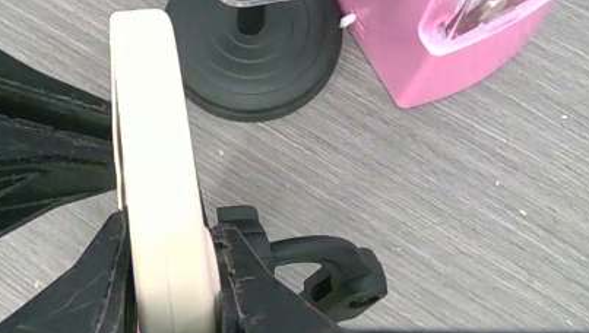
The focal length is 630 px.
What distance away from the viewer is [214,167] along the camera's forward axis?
386mm

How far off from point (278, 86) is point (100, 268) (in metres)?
0.283

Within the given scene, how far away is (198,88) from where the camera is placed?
380 millimetres

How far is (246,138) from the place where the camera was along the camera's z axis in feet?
1.282

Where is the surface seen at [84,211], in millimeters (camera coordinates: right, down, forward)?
(-130, 27, 374)

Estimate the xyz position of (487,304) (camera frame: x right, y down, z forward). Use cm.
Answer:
(10.7, 7.8, 38.1)

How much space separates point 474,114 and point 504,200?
5.4 cm

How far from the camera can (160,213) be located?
100 millimetres

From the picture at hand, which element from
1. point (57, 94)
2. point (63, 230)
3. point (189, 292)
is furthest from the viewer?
point (63, 230)

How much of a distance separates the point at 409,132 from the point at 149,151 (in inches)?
12.13

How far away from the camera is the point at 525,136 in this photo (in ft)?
1.321

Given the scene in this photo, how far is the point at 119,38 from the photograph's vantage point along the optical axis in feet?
0.381

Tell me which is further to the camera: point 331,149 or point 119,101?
point 331,149

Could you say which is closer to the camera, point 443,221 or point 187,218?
point 187,218

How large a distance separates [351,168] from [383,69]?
0.062 m

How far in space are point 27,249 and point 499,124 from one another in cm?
29.6

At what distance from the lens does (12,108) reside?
0.518 feet

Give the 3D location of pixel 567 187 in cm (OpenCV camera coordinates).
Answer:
(15.7, 1.2, 39.8)

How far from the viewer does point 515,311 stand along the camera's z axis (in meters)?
0.381

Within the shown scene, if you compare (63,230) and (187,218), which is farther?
(63,230)

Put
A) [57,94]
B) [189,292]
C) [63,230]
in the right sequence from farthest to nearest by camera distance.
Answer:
1. [63,230]
2. [57,94]
3. [189,292]

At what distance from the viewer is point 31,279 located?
0.363m
